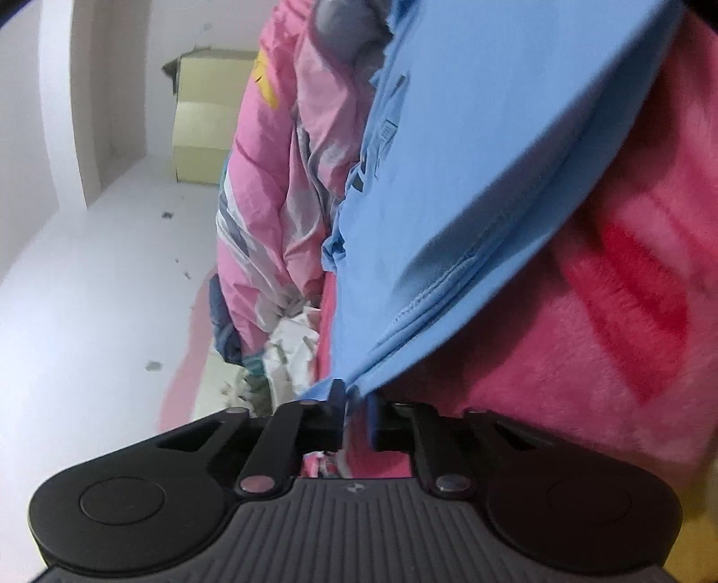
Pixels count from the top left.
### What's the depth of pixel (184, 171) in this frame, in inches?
91.3 in.

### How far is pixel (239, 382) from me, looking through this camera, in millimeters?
1119 mm.

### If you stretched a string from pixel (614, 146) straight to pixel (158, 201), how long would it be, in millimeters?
2842 mm.

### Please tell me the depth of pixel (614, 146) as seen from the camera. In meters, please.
0.062 m.

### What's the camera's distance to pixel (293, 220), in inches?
26.5 in.

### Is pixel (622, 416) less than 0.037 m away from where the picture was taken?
No.

